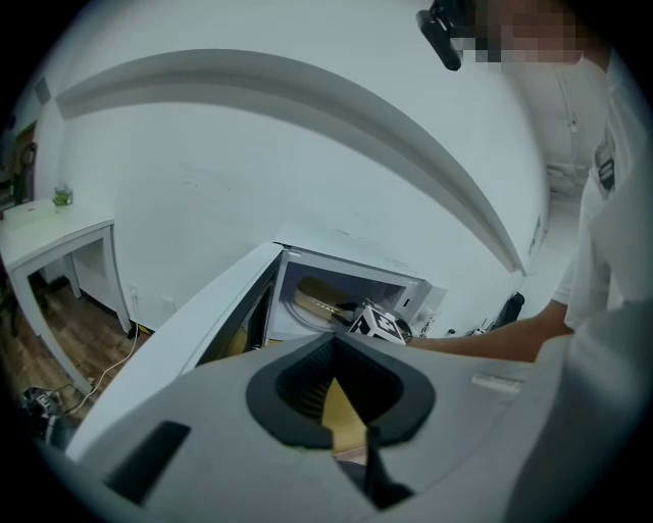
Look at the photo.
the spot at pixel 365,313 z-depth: 24.3 cm.
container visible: 1.
